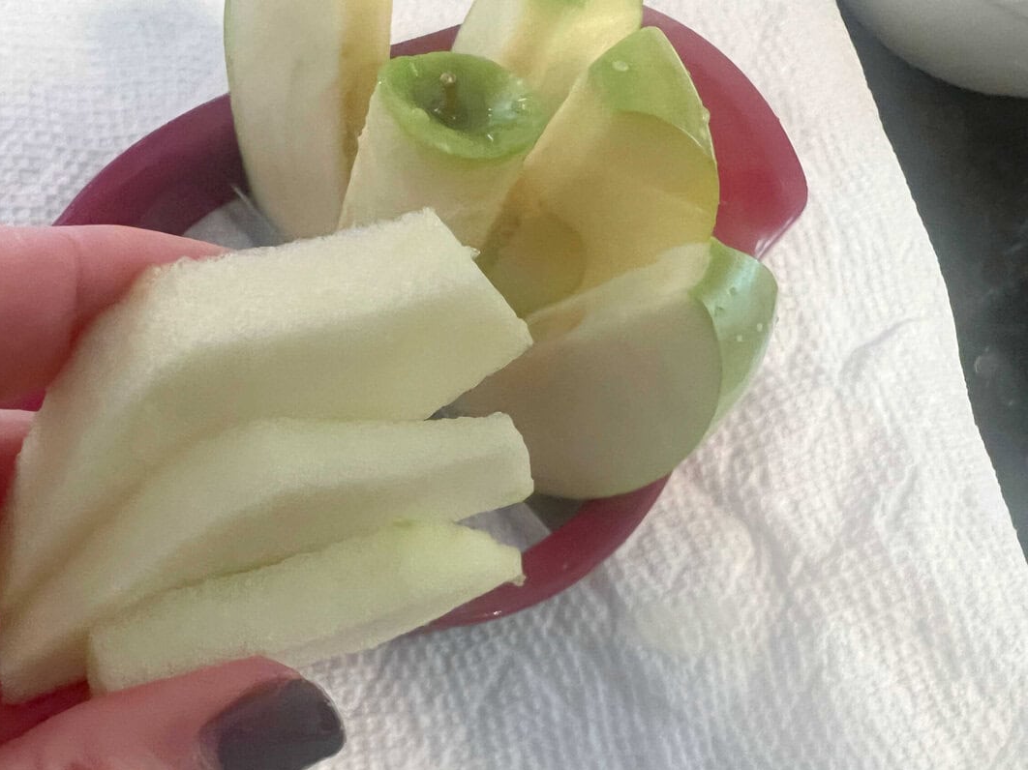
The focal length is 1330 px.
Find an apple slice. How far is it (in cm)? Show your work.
Location: (257, 517)
Opposite edges: (1, 619), (507, 419)
Apparent size = √((507 − 1)² + (619 − 419)²) = 544 px
Physical size ≈ 6.0 cm
Distance from the camera = focal length × physical size / apparent size = 1330 × 6.0 / 544 = 14.7 cm
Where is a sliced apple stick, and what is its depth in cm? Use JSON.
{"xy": [244, 370], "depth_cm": 13.7}
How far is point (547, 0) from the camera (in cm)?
18.3
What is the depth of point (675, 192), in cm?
17.4
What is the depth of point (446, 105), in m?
0.167
